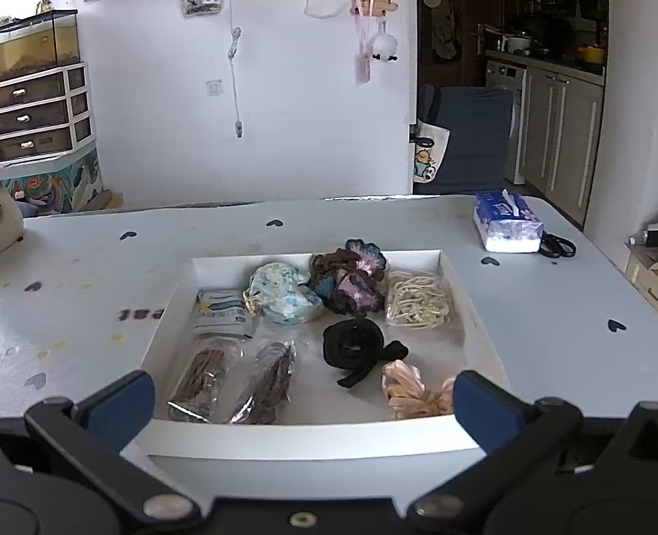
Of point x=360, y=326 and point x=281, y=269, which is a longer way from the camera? point x=281, y=269
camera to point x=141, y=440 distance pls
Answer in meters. ~0.35 meters
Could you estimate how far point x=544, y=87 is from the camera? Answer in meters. ~2.42 meters
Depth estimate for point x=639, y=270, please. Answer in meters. ~1.69 meters
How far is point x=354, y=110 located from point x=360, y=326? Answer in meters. ~1.24 meters
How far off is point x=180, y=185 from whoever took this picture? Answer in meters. ~1.64 meters
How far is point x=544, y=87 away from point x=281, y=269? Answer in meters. ~2.57 meters
